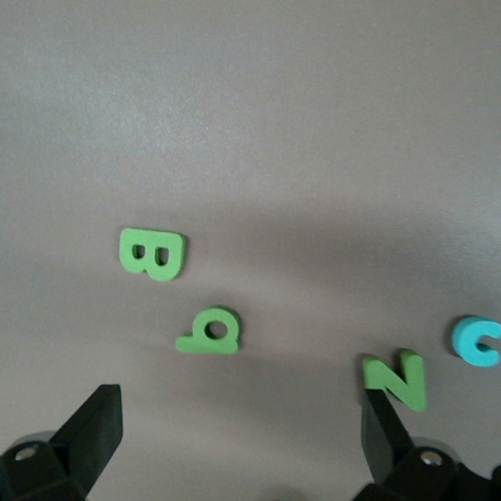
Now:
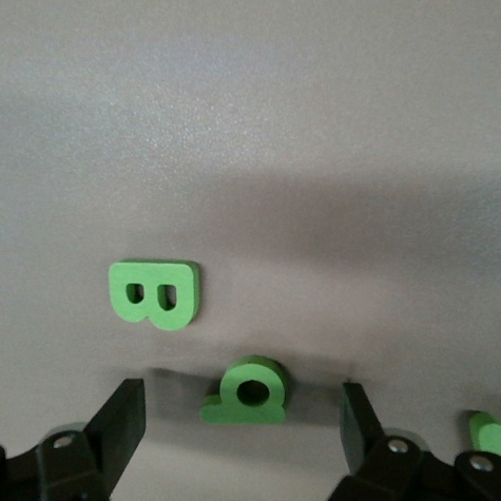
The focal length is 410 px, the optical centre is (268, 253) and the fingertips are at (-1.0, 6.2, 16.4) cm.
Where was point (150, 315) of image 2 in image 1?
[147, 269]
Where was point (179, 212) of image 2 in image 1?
[175, 198]
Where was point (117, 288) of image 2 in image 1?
[125, 247]
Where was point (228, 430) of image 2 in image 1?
[195, 357]
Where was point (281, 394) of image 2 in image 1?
[236, 333]
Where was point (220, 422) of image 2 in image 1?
[190, 350]
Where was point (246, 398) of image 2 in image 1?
[211, 333]
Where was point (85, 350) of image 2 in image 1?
[93, 292]
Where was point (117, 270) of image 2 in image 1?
[127, 234]
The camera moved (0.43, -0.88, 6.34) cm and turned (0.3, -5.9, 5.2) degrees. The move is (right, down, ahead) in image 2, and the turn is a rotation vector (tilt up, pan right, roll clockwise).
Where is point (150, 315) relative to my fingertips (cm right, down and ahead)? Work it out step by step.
Match in image 1: (147, 269)
Lens distortion: small
Corrected for the turn = (147, 269) rotated by (-0.3, 5.9, -5.2) degrees = (194, 279)
Parallax in x = 194 - 150 = 44 px
Pixels from centre = 194 - 268 = -74 px
Depth = (focal length * move right - pixels from centre * move ahead) / parallax = (410 * 0.43 - (-74) * 6.34) / 44 = (176.3 - (-469.16)) / 44 = 645.46 / 44 = 14.7 cm
Right of the camera = (x - centre x) * depth / focal length = (150 - 268) * 14.7 / 410 = -4.2 cm
Down from the camera = (y - centre y) * depth / focal length = (315 - 253) * 14.7 / 410 = 2.2 cm
Offset = (right, down, depth) - fingertips = (-4.2, 2.2, 14.7) - (-1.0, 6.2, 16.4) = (-3.2, -4.0, -1.7) cm
Between the fingers? no
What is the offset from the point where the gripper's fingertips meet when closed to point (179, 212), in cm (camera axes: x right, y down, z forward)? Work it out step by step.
Match in image 1: (175, 198)
Lens distortion: small
Corrected for the turn = (175, 198) rotated by (-0.3, 5.9, -5.2) degrees = (214, 208)
Parallax in x = 214 - 179 = 35 px
Pixels from centre = 214 - 268 = -54 px
Depth = (focal length * move right - pixels from centre * move ahead) / parallax = (410 * 0.43 - (-54) * 6.34) / 35 = (176.3 - (-342.36)) / 35 = 518.66 / 35 = 14.8 cm
Right of the camera = (x - centre x) * depth / focal length = (179 - 268) * 14.8 / 410 = -3.2 cm
Down from the camera = (y - centre y) * depth / focal length = (212 - 253) * 14.8 / 410 = -1.5 cm
Offset = (right, down, depth) - fingertips = (-3.2, -1.5, 14.8) - (-1.0, 6.2, 16.4) = (-2.2, -7.7, -1.6) cm
Between the fingers? no
